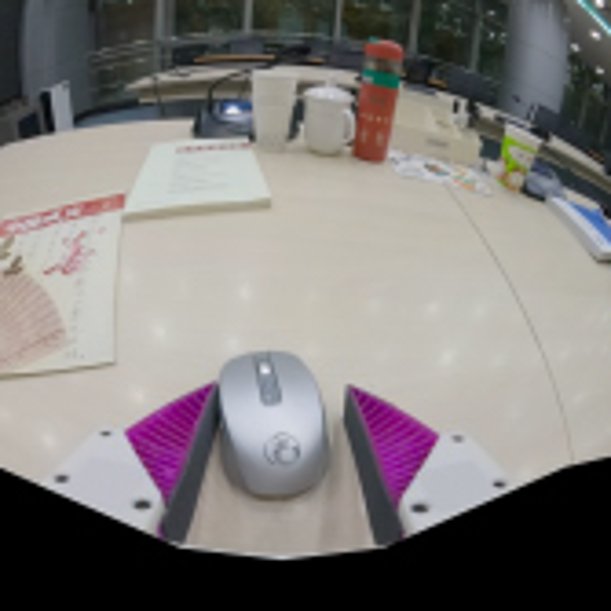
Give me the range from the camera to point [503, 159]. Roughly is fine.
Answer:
approximately 0.5 m
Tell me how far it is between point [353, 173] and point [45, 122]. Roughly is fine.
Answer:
approximately 4.4 m
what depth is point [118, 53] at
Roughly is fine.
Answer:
approximately 3.2 m
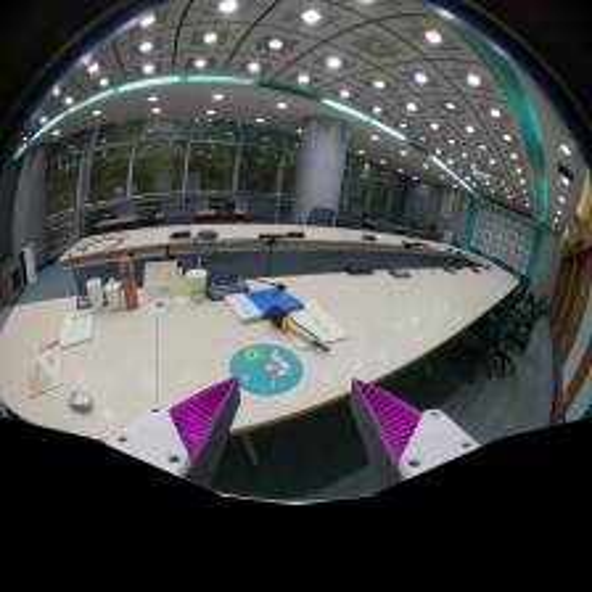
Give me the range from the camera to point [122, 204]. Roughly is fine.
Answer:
approximately 3.3 m
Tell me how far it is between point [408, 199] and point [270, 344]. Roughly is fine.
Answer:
approximately 10.7 m
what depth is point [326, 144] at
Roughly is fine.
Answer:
approximately 3.8 m
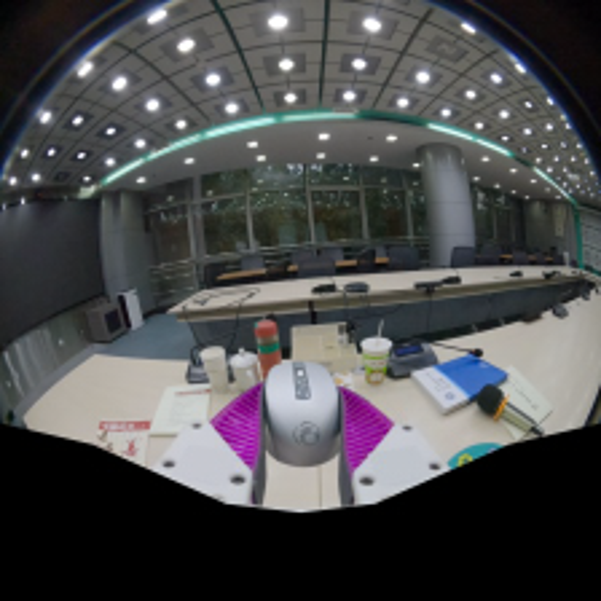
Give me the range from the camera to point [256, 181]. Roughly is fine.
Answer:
approximately 4.9 m
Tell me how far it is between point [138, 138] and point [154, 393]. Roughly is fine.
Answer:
approximately 3.5 m
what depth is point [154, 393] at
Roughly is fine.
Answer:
approximately 0.7 m
